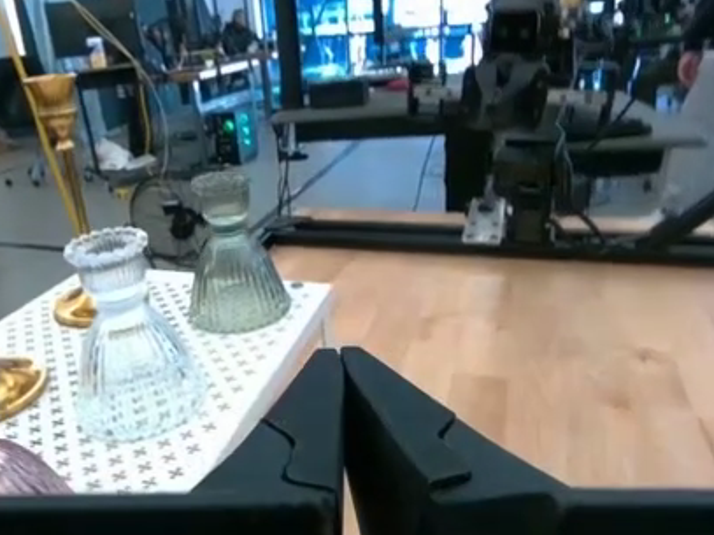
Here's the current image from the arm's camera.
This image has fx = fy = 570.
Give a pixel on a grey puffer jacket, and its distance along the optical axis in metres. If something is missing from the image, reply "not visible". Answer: not visible
